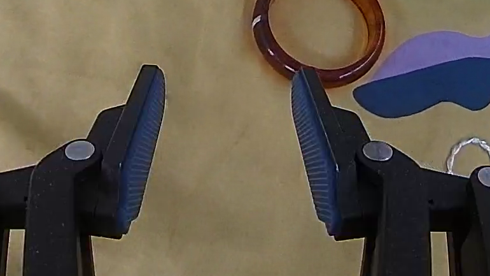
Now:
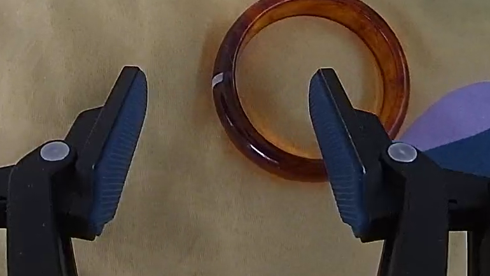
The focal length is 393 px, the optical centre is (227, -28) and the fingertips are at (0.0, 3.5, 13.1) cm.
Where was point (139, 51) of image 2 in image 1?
[203, 6]
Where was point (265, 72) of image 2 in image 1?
[287, 19]
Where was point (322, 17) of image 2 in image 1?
out of view
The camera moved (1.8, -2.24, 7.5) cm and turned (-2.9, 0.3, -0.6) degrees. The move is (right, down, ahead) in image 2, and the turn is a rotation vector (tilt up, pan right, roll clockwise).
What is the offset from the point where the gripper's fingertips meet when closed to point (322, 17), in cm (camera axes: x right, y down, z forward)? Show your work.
Match in image 1: out of view, so can't triangulate
Estimated depth: about 15.6 cm
Right of the camera = (x - centre x) * depth / focal length = (322 - 227) * 15.6 / 393 = 3.8 cm
Down from the camera = (y - centre y) * depth / focal length = (17 - (-28)) * 15.6 / 393 = 1.8 cm
Offset = (right, down, depth) - fingertips = (3.8, 1.8, 15.6) - (0.0, 3.5, 13.1) = (3.8, -1.7, 2.5) cm
Between the fingers? no
